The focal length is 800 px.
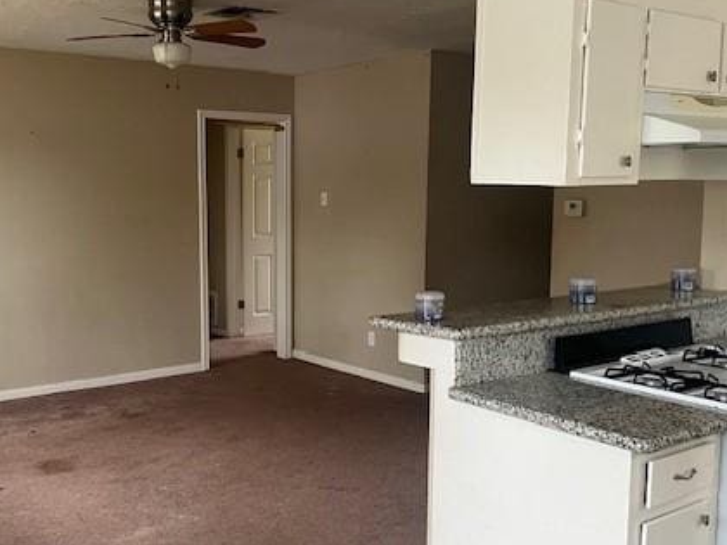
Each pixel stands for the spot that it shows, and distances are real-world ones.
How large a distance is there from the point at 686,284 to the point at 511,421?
1345mm

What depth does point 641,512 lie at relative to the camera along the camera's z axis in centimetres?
198

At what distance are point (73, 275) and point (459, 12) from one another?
3.15 m

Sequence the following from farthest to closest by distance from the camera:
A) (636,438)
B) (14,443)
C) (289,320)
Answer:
(289,320), (14,443), (636,438)

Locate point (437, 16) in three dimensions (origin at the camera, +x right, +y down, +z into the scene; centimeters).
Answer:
(39, -138, 440)

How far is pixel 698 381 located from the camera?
96.5 inches

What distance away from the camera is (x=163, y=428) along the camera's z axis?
4.79 metres

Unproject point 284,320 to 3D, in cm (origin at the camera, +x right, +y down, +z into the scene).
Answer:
(-67, 41, 678)

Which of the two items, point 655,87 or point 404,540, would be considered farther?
point 404,540

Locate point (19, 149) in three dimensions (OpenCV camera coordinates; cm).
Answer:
(-230, -83, 522)

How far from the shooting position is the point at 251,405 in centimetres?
535

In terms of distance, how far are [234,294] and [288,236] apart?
4.31 feet

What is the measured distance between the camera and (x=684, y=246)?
5169 mm

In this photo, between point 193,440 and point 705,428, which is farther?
point 193,440

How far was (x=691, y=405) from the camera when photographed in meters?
2.25

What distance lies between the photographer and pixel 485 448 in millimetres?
2305

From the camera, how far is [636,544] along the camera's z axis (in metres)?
1.98

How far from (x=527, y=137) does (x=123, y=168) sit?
4.03 meters

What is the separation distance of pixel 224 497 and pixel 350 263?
2797 mm

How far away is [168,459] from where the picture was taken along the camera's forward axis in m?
4.26

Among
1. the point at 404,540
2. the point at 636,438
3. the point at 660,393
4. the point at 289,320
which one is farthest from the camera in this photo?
the point at 289,320

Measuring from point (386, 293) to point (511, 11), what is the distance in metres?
3.73

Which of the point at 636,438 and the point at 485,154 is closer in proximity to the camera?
the point at 636,438
